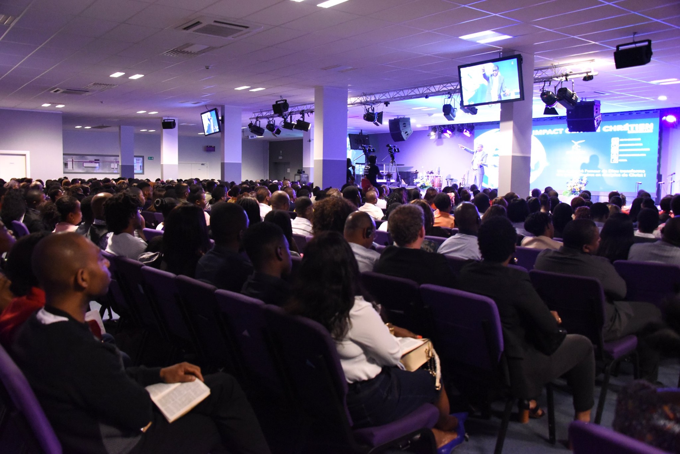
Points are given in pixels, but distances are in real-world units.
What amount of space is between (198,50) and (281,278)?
23.2 feet

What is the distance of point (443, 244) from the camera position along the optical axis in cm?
410

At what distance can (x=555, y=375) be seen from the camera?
8.16 ft

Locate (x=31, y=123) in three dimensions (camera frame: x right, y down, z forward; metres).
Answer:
(-10.72, -3.58, 17.02)

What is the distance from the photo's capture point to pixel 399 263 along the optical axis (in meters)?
3.00

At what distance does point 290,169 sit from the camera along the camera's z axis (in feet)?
98.7

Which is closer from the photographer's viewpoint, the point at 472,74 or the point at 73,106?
the point at 472,74

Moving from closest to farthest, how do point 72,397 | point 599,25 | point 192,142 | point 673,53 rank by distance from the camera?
point 72,397
point 599,25
point 673,53
point 192,142

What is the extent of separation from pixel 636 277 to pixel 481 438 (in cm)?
172

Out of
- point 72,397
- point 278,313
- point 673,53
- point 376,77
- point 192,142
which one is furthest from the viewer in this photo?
point 192,142

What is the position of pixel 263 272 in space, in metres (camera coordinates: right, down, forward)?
(-0.41, 0.24, 2.60)

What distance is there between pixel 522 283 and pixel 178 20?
617 cm

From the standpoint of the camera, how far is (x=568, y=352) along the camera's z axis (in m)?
2.52

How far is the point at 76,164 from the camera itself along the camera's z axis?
2517cm

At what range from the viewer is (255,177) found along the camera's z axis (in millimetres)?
31484

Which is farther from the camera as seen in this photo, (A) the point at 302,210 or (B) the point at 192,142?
(B) the point at 192,142

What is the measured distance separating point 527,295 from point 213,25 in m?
6.21

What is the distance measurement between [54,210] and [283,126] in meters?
10.3

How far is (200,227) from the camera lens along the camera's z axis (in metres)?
3.38

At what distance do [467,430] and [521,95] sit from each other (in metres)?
6.43

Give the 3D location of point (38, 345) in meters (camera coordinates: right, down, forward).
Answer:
(-0.97, 0.38, 1.58)

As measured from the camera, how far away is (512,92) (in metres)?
8.04

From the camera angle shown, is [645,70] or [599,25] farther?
[645,70]
